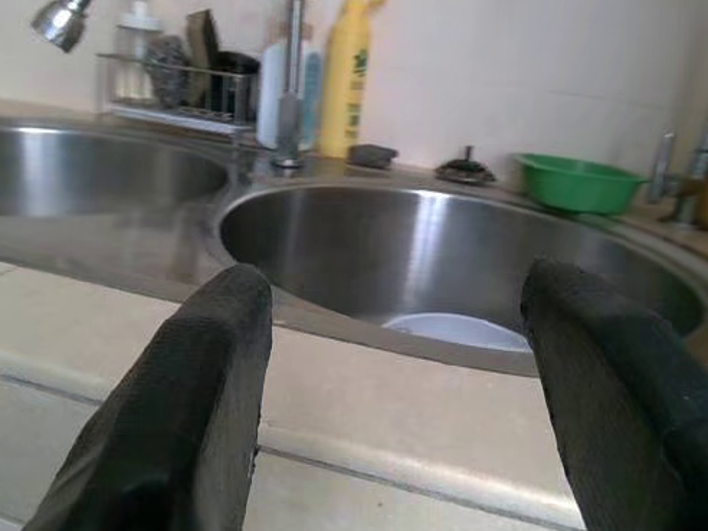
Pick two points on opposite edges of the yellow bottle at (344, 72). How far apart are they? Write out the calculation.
Physical size: about 4.9 cm
Opposite edges: (325, 68), (365, 77)
Apparent size = sqrt((365 - 325)^2 + (77 - 68)^2) = 41 px
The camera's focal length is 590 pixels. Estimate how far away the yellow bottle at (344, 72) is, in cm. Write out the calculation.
Distance = focal length * physical size / apparent size = 590 * 4.9 / 41 = 70.5 cm
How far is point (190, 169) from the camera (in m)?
0.697
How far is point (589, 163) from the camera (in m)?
0.702
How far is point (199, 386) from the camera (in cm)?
6.3
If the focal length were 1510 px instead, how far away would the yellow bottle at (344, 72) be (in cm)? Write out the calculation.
Distance = focal length * physical size / apparent size = 1510 * 4.9 / 41 = 180.5 cm
